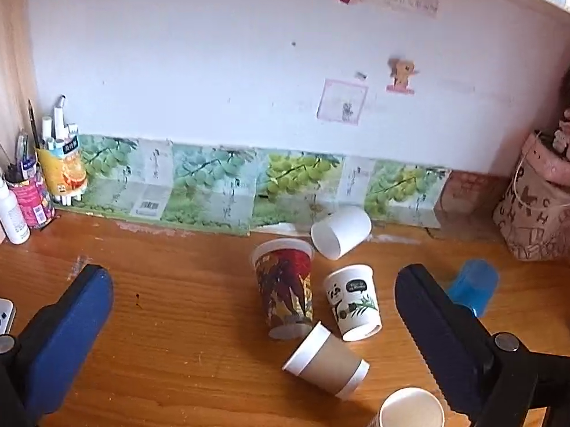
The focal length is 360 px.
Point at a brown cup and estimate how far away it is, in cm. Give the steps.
Location: (283, 260)
Endpoints: (259, 289), (311, 289)
Apparent span = 311 - 259 = 52 px
Actual span ≈ 6.5 cm
Distance = focal length · actual span / apparent span = 360 · 6.5 / 52 = 45.0 cm
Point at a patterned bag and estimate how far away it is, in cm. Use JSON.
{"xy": [540, 218], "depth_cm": 48.7}
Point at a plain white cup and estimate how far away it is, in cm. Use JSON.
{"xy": [337, 234], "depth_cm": 51.7}
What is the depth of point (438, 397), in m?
0.339
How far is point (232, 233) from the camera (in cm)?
58.1
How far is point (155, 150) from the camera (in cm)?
63.1
